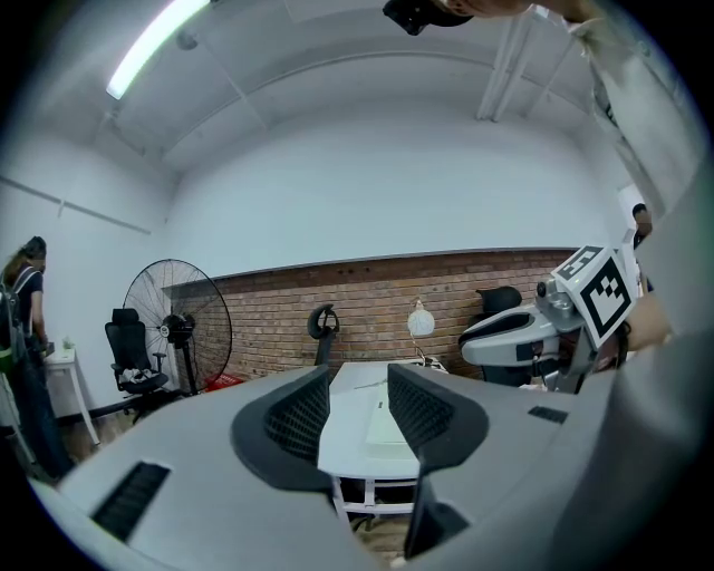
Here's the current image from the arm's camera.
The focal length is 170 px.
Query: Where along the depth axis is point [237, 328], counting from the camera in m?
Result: Approximately 1.240 m
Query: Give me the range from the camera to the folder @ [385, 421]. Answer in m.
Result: Approximately 0.410 m
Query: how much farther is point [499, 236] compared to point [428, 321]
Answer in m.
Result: Approximately 0.162 m
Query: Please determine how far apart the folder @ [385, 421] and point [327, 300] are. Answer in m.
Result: Approximately 0.854 m
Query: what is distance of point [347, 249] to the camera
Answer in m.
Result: Approximately 1.030 m
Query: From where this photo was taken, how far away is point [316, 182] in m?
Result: Approximately 1.108 m
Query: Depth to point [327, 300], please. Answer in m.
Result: Approximately 1.155 m
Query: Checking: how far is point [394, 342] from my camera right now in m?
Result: Approximately 1.064 m
